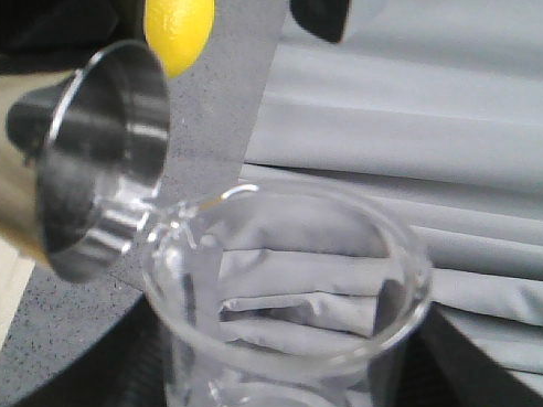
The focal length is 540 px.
**From the camera, how far is the point at (193, 398)? No need to be exact.**
95 mm

**What distance is the point at (488, 151) from the camera at? No need to be exact.**
631 mm

**Please verify whether the lens is less than 500 mm from the point at (272, 86). Yes or no?**
no

**Estimate the distance between the camera and the point at (44, 222). No need to be exact.**
88 mm

**Depth of the point at (445, 120) from the viewer? No need to be exact.**
653 mm

